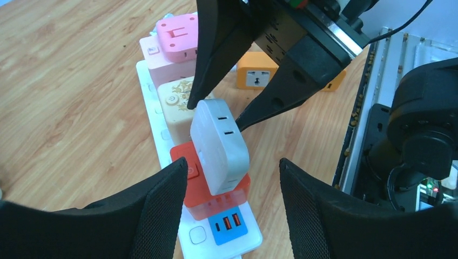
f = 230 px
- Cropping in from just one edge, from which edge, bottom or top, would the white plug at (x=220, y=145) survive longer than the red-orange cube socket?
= bottom
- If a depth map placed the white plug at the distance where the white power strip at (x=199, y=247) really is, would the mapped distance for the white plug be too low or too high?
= too high
